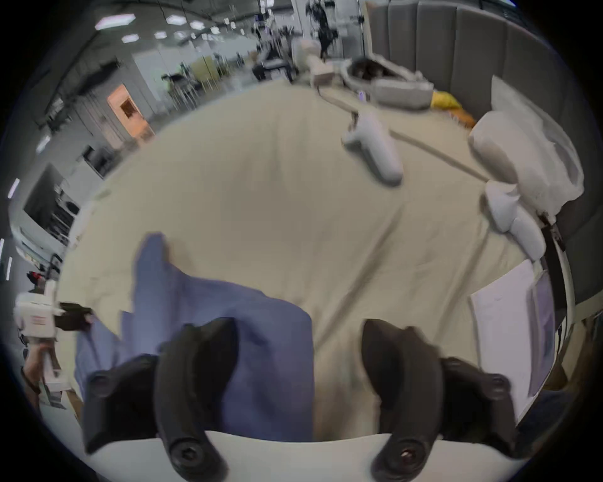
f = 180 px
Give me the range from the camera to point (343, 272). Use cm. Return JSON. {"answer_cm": 13.9}
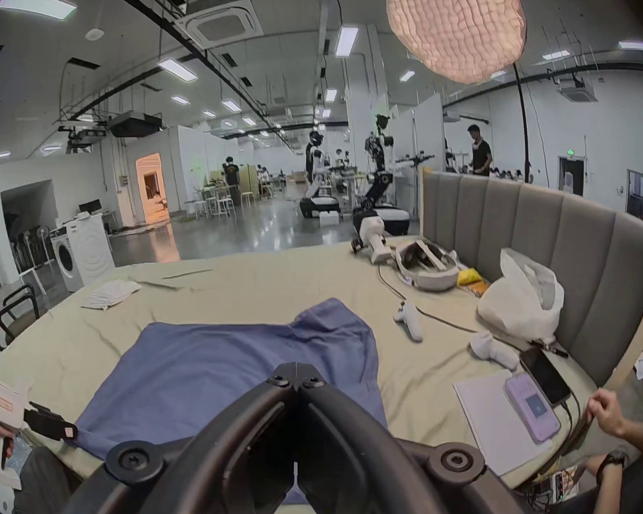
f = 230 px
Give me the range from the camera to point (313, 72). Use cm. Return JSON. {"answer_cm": 685.3}
